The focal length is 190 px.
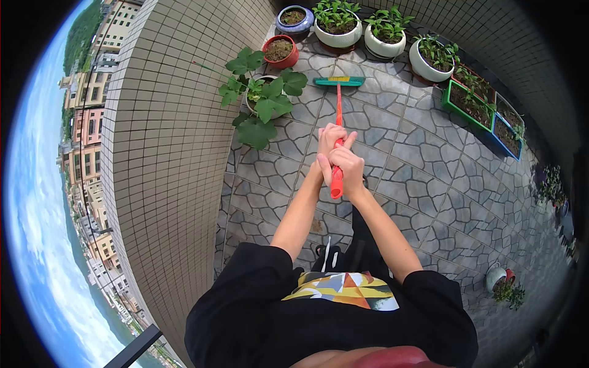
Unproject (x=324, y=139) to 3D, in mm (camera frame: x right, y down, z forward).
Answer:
(67, -147, 482)

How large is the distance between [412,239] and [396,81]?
49.02 inches

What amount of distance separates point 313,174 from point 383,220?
207 millimetres

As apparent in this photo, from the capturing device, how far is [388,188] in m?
1.292

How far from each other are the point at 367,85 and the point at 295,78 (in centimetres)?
61.0

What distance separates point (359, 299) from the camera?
0.263 meters

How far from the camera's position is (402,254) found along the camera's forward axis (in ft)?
1.199

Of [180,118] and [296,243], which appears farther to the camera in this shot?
[180,118]

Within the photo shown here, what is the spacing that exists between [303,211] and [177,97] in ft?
3.078

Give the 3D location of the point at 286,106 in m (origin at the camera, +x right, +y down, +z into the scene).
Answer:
(-0.060, -0.438, 0.862)

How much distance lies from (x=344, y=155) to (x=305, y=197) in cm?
13.9

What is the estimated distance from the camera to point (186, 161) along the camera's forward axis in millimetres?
1070

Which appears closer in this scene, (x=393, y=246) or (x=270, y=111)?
(x=393, y=246)

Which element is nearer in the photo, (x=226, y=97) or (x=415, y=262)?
(x=415, y=262)

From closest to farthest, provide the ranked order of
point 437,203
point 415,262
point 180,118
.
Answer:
point 415,262 < point 180,118 < point 437,203

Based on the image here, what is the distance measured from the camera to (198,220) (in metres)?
1.420

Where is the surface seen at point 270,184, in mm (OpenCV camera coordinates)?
(-239, -83, 1560)

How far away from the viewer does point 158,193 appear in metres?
0.909

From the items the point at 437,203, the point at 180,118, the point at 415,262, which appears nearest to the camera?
the point at 415,262

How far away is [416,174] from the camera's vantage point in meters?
1.215

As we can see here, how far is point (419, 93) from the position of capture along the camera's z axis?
1.046 meters

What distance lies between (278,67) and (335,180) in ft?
4.249

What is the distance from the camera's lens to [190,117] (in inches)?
37.07
